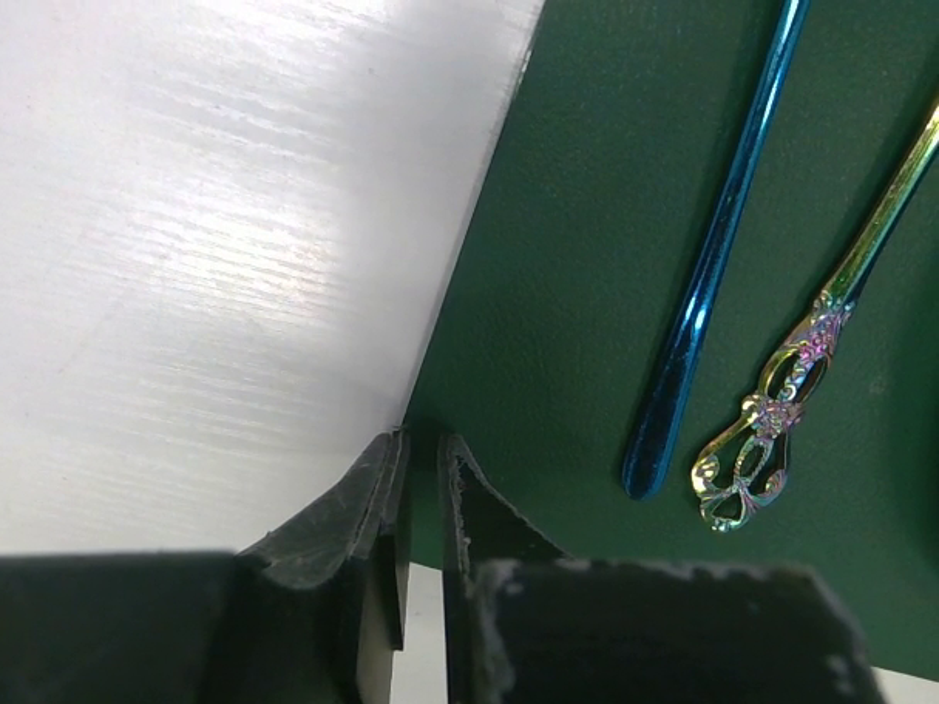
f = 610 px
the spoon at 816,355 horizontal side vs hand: Right.
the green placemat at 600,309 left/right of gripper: Right.
